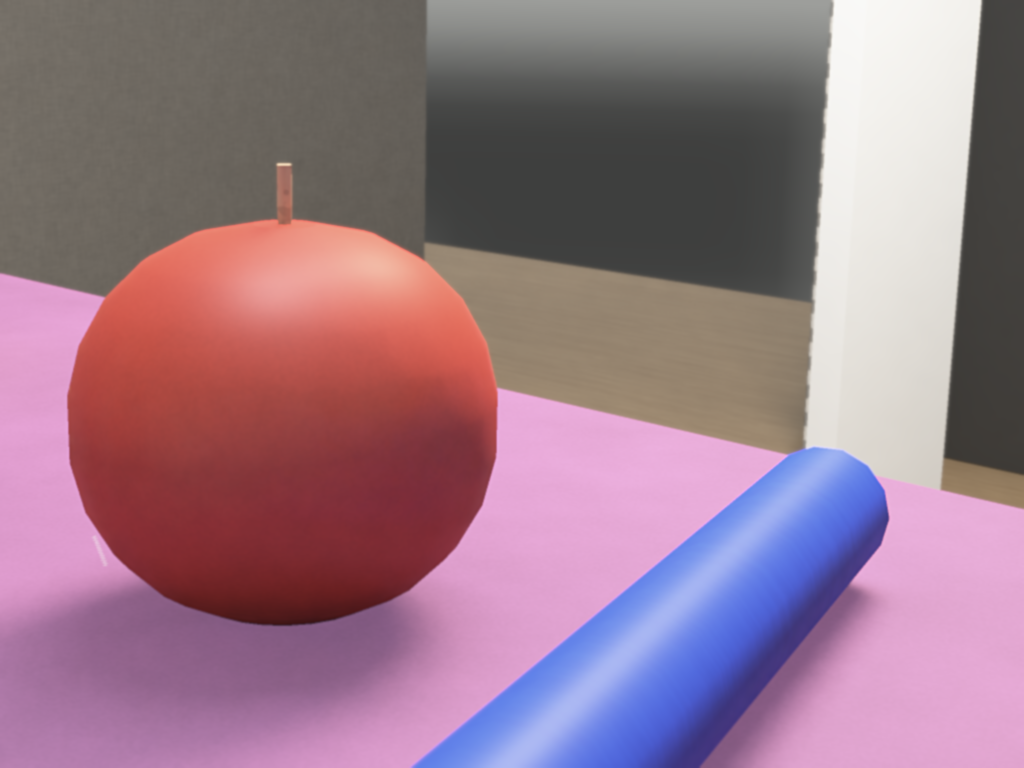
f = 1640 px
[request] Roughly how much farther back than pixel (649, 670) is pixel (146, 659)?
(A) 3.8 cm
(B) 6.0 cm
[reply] B
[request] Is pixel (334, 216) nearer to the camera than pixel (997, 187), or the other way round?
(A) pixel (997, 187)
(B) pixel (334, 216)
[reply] A
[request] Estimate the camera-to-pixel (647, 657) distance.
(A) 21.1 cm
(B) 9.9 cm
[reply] A
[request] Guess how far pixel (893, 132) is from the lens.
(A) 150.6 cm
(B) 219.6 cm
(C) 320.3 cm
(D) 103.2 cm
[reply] A
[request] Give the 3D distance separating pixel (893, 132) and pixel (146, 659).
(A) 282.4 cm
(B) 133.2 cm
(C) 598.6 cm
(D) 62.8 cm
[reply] B
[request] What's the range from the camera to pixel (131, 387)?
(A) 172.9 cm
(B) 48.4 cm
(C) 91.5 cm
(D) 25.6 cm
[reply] D
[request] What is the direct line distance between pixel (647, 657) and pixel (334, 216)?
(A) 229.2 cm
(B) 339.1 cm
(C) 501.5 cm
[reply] C
